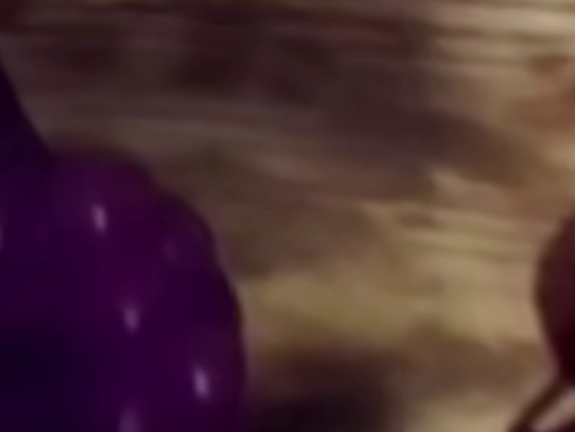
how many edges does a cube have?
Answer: A cube has 12 edges.
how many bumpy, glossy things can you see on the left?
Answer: There is one.
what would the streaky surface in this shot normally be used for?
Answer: It's normally used for resting things on.
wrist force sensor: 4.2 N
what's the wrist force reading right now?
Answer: 4.2 N
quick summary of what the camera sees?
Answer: A blurry close-up of a shiny purple lumpy object on the left and part of a dark reddish rounded object at the right edge, against a streaky brown background.
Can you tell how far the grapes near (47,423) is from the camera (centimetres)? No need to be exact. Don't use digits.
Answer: Thirteen centimetres.
